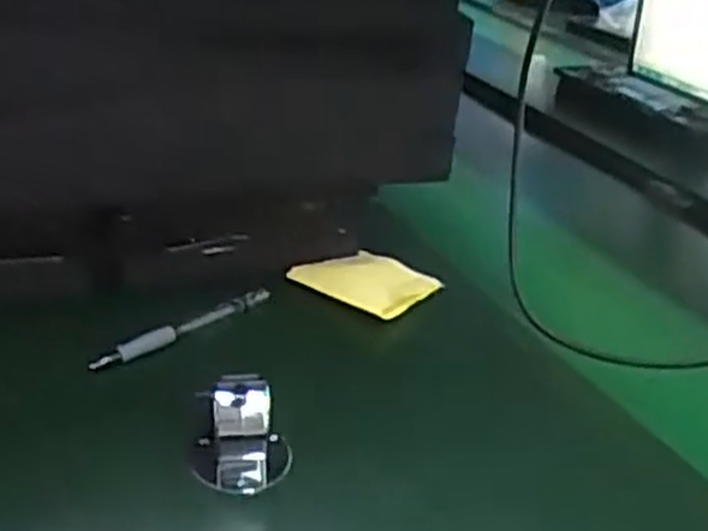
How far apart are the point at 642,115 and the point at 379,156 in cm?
69.4

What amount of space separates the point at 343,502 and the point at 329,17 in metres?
0.266

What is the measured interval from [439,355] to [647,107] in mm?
727

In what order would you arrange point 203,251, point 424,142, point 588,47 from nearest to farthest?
point 424,142 → point 203,251 → point 588,47

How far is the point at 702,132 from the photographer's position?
107.1cm

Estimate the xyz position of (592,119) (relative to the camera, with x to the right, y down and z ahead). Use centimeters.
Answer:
(33.1, -20.3, 119.6)

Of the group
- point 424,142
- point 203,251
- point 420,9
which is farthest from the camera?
point 203,251

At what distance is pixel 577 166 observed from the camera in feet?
3.286

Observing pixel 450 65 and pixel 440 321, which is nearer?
pixel 450 65

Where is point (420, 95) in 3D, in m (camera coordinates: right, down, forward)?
(0.040, -0.104, 0.522)

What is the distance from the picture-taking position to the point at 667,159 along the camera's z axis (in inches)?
43.59

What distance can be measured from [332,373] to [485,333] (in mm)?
105

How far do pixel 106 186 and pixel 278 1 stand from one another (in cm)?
16.5

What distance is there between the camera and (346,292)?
599 millimetres

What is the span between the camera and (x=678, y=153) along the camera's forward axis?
1.100 meters

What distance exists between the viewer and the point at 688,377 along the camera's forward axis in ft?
1.655

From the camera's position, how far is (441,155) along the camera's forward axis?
57.4cm

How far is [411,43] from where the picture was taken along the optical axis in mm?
484

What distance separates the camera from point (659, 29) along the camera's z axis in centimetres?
101.0

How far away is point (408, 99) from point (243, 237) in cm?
17.2

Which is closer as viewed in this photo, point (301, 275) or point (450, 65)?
point (450, 65)

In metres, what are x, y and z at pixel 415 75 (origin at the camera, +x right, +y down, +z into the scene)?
(0.036, -0.113, 0.507)

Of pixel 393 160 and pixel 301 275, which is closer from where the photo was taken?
pixel 393 160
